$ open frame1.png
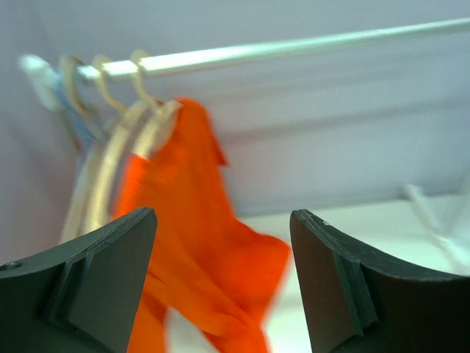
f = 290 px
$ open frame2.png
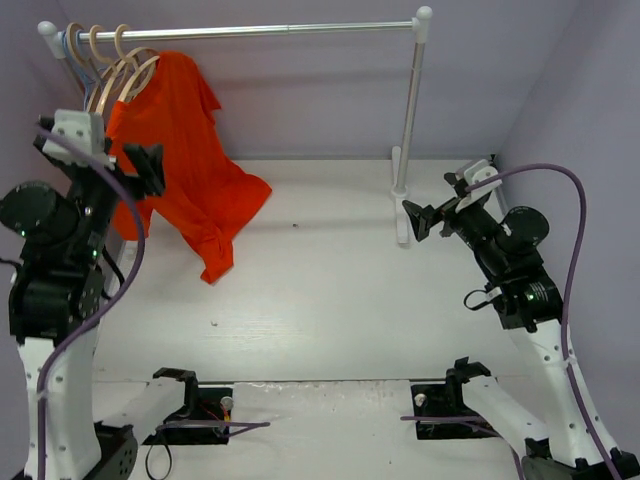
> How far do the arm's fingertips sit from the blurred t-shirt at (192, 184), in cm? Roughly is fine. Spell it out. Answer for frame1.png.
Thirty-nine centimetres
